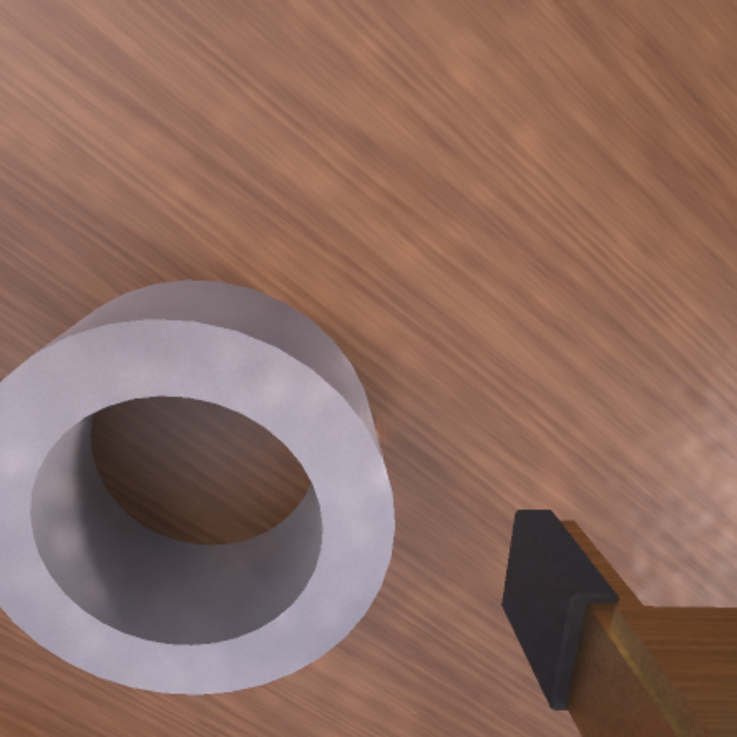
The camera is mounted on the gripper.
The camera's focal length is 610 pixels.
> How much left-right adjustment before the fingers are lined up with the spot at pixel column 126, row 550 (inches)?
left 1.8 inches
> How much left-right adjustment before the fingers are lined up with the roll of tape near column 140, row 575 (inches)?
left 1.6 inches
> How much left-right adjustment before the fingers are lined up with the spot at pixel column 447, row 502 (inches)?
right 2.4 inches
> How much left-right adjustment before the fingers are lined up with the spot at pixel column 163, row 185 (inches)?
left 1.1 inches
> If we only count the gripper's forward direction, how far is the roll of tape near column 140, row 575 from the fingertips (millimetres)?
58 millimetres
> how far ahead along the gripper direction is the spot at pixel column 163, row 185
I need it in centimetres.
7.7 centimetres
